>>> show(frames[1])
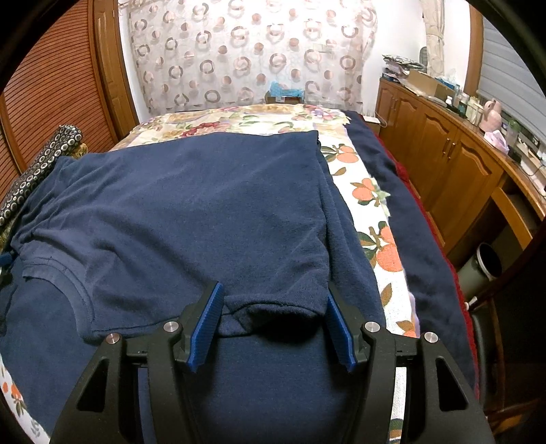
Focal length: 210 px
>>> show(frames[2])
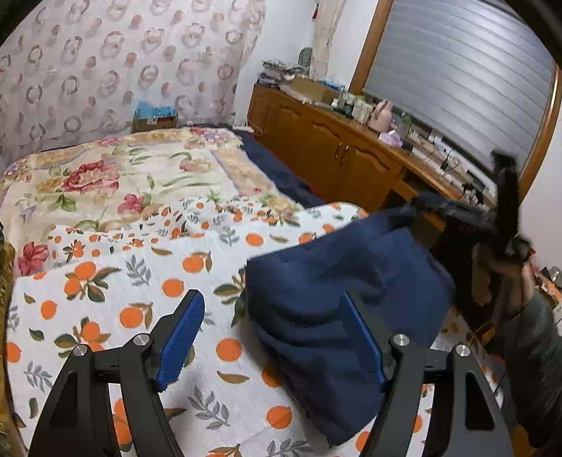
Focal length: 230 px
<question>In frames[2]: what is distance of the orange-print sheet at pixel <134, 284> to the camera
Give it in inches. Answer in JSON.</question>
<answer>{"answer_in": 7.0}</answer>
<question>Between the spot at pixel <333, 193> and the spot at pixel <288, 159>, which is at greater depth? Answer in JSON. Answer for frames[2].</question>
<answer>{"answer": "spot at pixel <288, 159>"}</answer>
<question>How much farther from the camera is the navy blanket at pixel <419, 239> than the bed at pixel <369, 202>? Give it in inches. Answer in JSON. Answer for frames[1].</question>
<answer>{"answer_in": 11.4}</answer>
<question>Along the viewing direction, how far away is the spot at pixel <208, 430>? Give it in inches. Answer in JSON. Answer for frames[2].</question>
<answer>{"answer_in": 4.4}</answer>
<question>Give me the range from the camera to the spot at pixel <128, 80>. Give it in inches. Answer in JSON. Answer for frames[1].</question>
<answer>{"answer_in": 51.5}</answer>
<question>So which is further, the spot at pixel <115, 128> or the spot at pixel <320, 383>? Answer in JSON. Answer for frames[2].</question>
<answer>{"answer": "spot at pixel <115, 128>"}</answer>
